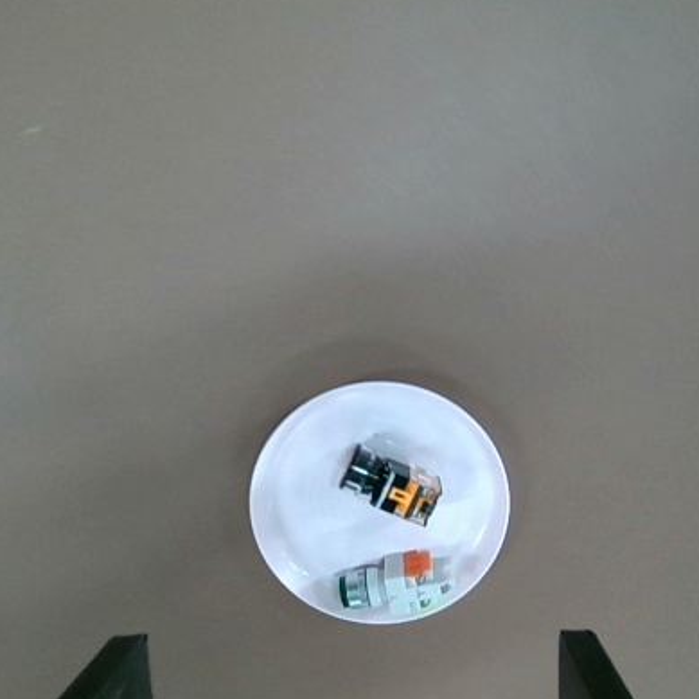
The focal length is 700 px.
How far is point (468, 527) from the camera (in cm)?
51.9
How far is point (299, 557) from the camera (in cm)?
52.2
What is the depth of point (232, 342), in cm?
48.9
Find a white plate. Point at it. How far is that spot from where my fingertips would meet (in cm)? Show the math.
Where the fingertips would meet: at (353, 645), depth ~ 16.4 cm
White plate: at (317, 529), depth ~ 51.9 cm
Forward = object depth - fingertip depth = 51.9 - 16.4 = 35.5 cm
Right of the fingertips ~ -5.1 cm
Down from the fingertips ~ 4.2 cm
Total distance = sqrt(forward**2 + right**2 + down**2) = sqrt(35.5**2 + (-5.1)**2 + 4.2**2) = 36.1 cm
